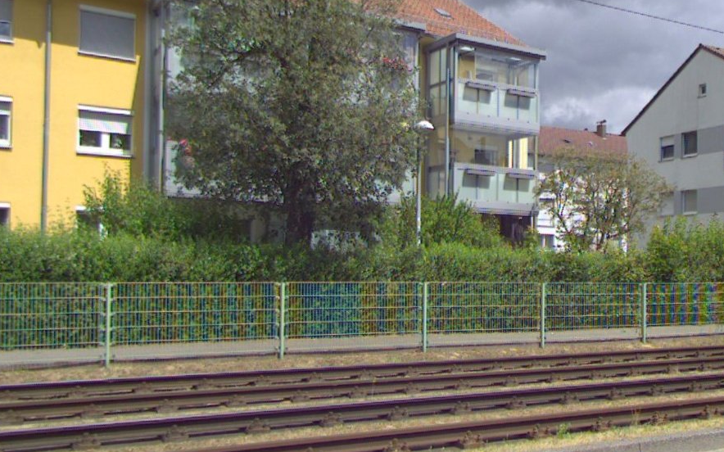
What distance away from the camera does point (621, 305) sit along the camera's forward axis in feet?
60.1

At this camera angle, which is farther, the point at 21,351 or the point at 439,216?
the point at 439,216

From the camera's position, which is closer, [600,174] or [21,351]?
[21,351]

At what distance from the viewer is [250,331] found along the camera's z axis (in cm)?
1504

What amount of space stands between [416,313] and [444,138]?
11.9m

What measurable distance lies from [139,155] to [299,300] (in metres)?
10.0

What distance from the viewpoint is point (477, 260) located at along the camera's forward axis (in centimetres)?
1683

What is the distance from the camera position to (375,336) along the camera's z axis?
1440 cm

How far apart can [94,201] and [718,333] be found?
1435cm

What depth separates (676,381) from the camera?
10206mm

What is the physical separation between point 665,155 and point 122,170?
1075 inches

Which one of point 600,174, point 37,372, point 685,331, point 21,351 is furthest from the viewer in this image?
point 600,174

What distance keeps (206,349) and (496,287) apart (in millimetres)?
6893

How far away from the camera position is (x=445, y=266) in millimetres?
16536

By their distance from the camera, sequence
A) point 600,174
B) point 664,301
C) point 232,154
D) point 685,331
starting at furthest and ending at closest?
point 600,174 → point 664,301 → point 685,331 → point 232,154

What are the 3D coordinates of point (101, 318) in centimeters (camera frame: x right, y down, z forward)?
(-426, 148, 1388)

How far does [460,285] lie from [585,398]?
7836 mm

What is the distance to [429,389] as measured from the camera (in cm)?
983

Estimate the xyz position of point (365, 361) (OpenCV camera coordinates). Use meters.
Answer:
(0.08, 1.90, 11.75)

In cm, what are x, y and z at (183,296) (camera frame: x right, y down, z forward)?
(-305, 120, 1448)

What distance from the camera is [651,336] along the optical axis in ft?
50.9

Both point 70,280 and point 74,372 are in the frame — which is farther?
point 70,280

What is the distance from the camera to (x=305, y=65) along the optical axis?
14.6 metres
